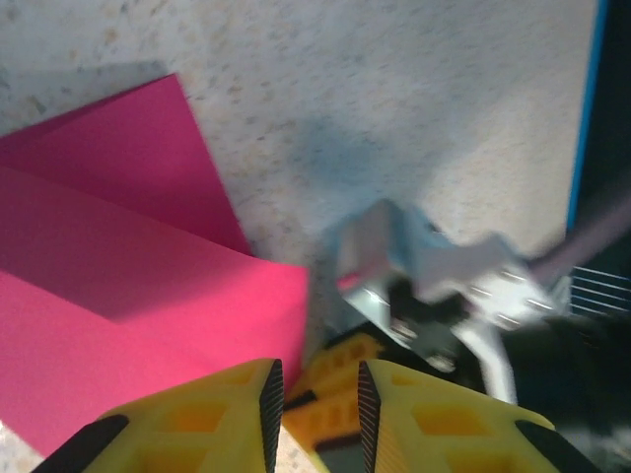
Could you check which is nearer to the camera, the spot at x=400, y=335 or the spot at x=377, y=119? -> the spot at x=400, y=335
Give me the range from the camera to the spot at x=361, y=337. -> I'd say 190 mm.
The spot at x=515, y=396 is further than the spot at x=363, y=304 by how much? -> Roughly 23 mm.
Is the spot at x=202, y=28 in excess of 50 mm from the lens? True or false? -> true
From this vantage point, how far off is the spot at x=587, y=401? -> Its depth is about 136 mm.
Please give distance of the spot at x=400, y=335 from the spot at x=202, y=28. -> Around 120 mm, point to point.
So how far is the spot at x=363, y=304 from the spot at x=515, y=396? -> About 76 mm apart.
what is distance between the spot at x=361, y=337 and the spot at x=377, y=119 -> Just about 111 mm.
